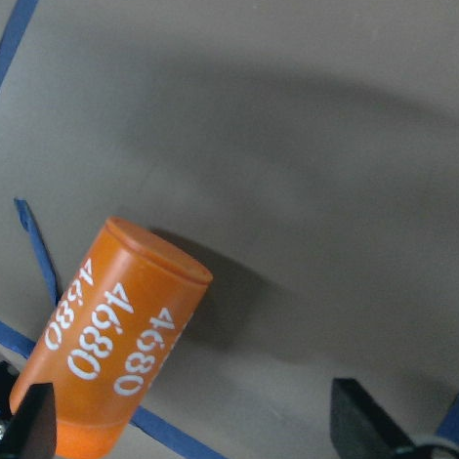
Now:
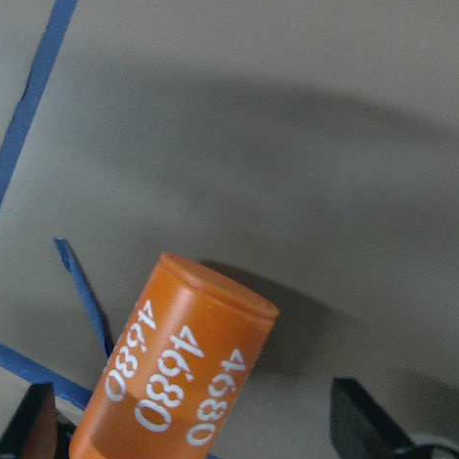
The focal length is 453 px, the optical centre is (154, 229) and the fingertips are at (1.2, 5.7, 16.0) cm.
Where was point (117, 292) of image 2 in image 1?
[71, 253]
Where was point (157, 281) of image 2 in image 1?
[100, 242]
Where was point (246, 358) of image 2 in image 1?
[175, 318]
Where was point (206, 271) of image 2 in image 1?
[151, 236]
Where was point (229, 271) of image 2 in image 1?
[176, 239]
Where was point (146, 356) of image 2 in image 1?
[82, 309]
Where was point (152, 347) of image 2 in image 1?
[88, 301]
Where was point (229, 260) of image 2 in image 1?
[176, 229]
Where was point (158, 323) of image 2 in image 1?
[95, 280]
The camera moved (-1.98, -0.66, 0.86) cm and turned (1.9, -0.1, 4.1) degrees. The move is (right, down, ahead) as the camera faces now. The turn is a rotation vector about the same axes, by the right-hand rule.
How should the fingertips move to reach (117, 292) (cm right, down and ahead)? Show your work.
In image 1: (71, 253)
Lens distortion: small
With the camera's turn undone = (71, 253) rotated by (-1.9, 0.1, -4.1) degrees = (74, 274)
Parallax in x = 74 - 117 = -43 px
Pixels from centre = 74 - 154 = -80 px
Depth = (focal length · move right - pixels from centre · move ahead) / parallax = (453 · (-1.98) - (-80) · 0.86) / (-43) = (-896.94 - (-68.8)) / (-43) = -828.14 / (-43) = 19.3 cm
Right of the camera = (x - centre x) · depth / focal length = (117 - 154) · 19.3 / 453 = -1.6 cm
Down from the camera = (y - centre y) · depth / focal length = (292 - 229) · 19.3 / 453 = 2.7 cm
Offset = (right, down, depth) - fingertips = (-1.6, 2.7, 19.3) - (1.2, 5.7, 16.0) = (-2.8, -3.0, 3.3) cm
Between the fingers? no
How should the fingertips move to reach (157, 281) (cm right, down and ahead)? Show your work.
In image 1: (100, 242)
Lens distortion: small
With the camera's turn undone = (100, 242) rotated by (-1.9, 0.1, -4.1) degrees = (102, 261)
Parallax in x = 102 - 157 = -55 px
Pixels from centre = 102 - 154 = -52 px
Depth = (focal length · move right - pixels from centre · move ahead) / parallax = (453 · (-1.98) - (-52) · 0.86) / (-55) = (-896.94 - (-44.72)) / (-55) = -852.22 / (-55) = 15.5 cm
Right of the camera = (x - centre x) · depth / focal length = (157 - 154) · 15.5 / 453 = 0.1 cm
Down from the camera = (y - centre y) · depth / focal length = (281 - 229) · 15.5 / 453 = 1.8 cm
Offset = (right, down, depth) - fingertips = (0.1, 1.8, 15.5) - (1.2, 5.7, 16.0) = (-1.1, -3.9, -0.5) cm
Between the fingers? no
